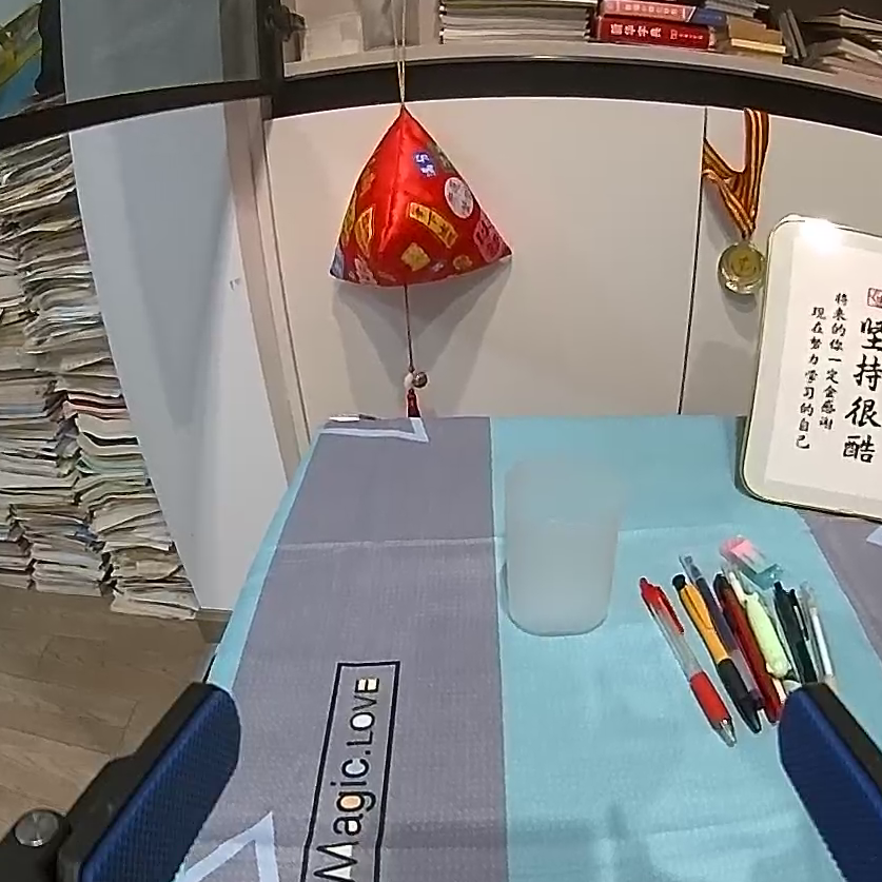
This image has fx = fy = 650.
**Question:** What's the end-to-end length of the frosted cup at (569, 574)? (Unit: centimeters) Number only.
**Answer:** 10.9

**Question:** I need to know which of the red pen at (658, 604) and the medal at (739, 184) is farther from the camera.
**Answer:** medal

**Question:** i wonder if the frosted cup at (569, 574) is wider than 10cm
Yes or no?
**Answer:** no

